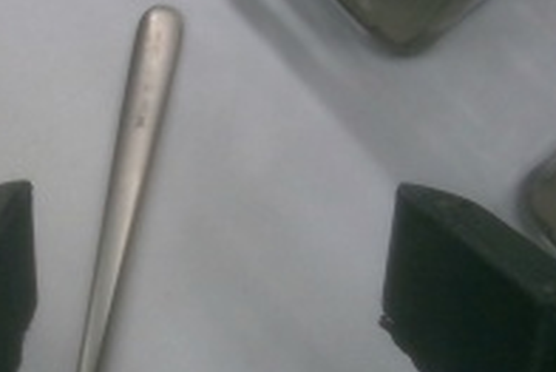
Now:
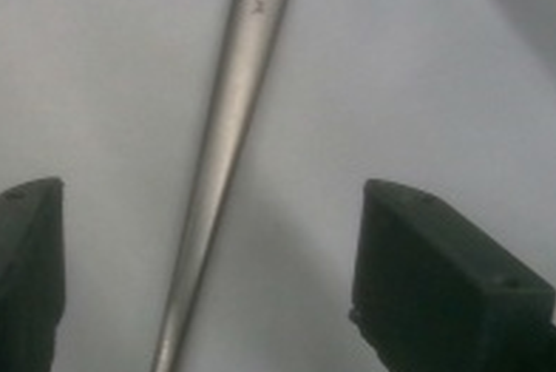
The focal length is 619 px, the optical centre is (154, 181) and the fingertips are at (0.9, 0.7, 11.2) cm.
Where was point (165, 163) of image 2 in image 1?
[72, 247]
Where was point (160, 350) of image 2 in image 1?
out of view
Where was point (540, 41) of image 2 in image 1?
[362, 134]
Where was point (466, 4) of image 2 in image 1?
[304, 109]
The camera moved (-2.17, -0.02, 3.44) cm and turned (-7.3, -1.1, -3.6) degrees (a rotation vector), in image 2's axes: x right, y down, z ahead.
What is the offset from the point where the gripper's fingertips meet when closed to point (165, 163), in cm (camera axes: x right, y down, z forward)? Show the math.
Match in image 1: (72, 247)
Lens distortion: small
With the camera's turn undone = (72, 247) rotated by (7.3, 1.1, 3.6) degrees = (83, 163)
Disparity in x = 83 - 165 = -82 px
Pixels from centre = 83 - 154 = -71 px
Depth = (focal length * move right - pixels from centre * move ahead) / disparity = (619 * (-2.17) - (-71) * 3.44) / (-82) = (-1343.23 - (-244.24)) / (-82) = -1098.99 / (-82) = 13.4 cm
Right of the camera = (x - centre x) * depth / focal length = (165 - 154) * 13.4 / 619 = 0.2 cm
Down from the camera = (y - centre y) * depth / focal length = (163 - 181) * 13.4 / 619 = -0.4 cm
Offset = (right, down, depth) - fingertips = (0.2, -0.4, 13.4) - (0.9, 0.7, 11.2) = (-0.7, -1.1, 2.2) cm
Between the fingers? no
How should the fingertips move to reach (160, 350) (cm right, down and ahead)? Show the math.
Match in image 1: out of view, so can't triangulate
Estimated depth ~ 13.6 cm
Right of the camera = (x - centre x) * depth / focal length = (160 - 154) * 13.6 / 619 = 0.1 cm
Down from the camera = (y - centre y) * depth / focal length = (350 - 181) * 13.6 / 619 = 3.7 cm
Offset = (right, down, depth) - fingertips = (0.1, 3.7, 13.6) - (0.9, 0.7, 11.2) = (-0.8, 3.0, 2.4) cm
Between the fingers? no
